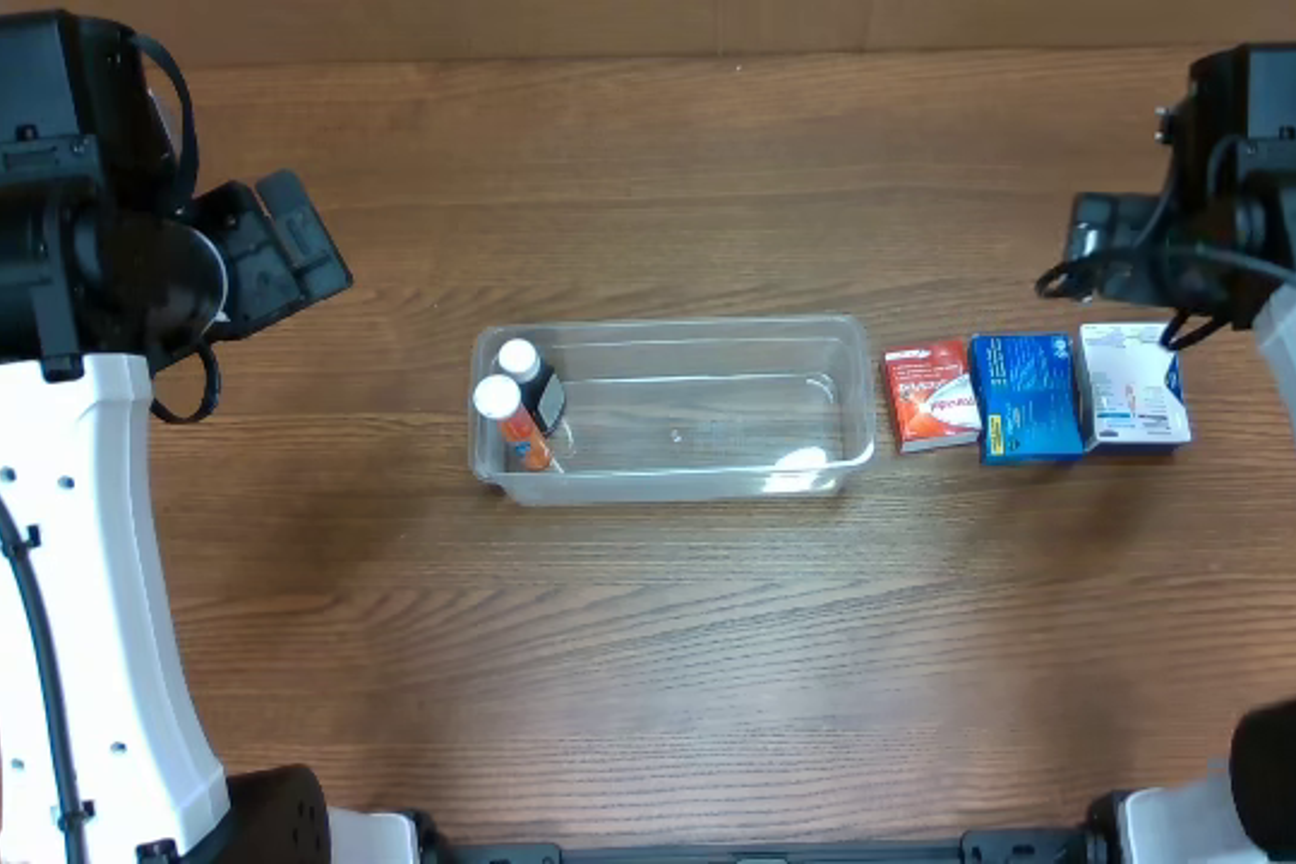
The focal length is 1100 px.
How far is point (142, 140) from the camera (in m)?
0.448
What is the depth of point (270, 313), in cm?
54.4
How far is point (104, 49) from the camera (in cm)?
43.5
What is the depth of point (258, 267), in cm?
54.2
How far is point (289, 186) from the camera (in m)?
0.566
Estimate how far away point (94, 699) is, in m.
0.370
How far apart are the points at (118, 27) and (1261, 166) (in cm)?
52.1
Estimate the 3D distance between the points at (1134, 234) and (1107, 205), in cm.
3.1
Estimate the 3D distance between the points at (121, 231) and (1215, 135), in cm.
50.9
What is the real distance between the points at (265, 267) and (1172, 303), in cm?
51.8
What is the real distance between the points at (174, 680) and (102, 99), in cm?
22.9
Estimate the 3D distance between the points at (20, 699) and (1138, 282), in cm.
60.7
